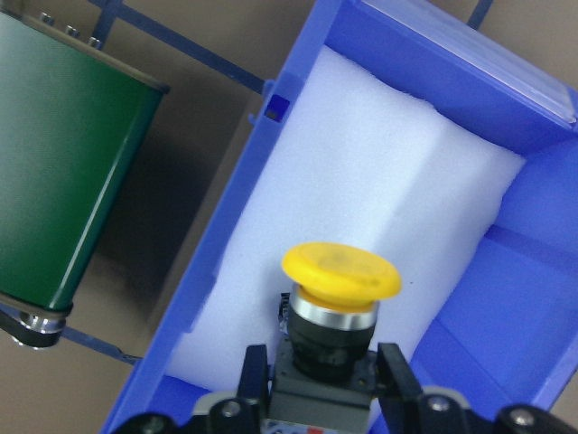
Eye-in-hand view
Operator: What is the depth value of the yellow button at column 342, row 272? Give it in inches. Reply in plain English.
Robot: The camera is separated from the yellow button at column 342, row 272 by 5.6in.
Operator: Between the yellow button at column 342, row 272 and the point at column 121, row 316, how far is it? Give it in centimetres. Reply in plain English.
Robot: distance from the point at column 121, row 316 to the yellow button at column 342, row 272 is roughly 25.2cm
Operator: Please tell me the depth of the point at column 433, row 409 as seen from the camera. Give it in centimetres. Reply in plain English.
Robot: The point at column 433, row 409 has a depth from the camera of 10.9cm.
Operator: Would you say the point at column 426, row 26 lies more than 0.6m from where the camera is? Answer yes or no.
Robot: no
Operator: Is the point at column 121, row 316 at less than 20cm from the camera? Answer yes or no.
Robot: no
